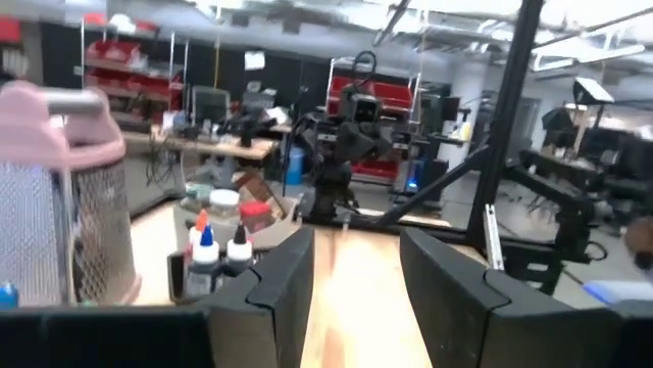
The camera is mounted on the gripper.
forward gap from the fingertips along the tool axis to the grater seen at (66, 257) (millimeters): 178
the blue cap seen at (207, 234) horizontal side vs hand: left
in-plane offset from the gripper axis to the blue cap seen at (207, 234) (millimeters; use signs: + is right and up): (-146, -119)
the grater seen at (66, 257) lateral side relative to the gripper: left
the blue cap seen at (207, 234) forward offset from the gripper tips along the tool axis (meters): 0.229
